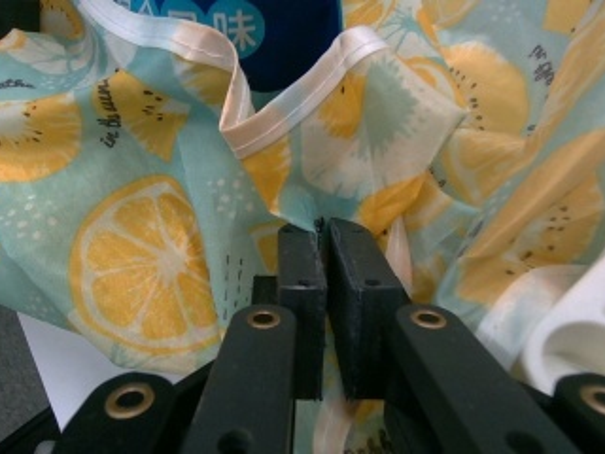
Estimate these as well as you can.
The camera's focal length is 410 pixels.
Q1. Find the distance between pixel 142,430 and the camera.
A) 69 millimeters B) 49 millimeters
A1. B

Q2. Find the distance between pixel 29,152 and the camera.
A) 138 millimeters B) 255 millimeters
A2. A

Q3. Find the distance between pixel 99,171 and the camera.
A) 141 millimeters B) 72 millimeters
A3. A

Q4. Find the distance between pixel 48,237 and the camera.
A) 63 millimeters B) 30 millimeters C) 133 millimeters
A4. C

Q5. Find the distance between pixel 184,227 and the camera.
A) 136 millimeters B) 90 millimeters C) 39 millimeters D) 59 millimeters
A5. A

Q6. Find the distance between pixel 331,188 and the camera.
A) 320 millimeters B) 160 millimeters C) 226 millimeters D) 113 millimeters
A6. D

